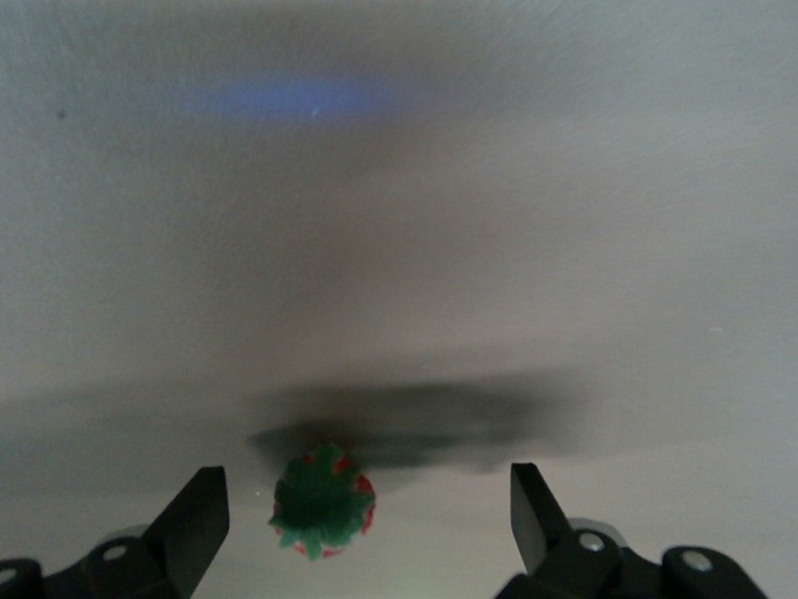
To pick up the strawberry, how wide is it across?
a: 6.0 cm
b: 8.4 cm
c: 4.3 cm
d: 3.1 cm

d

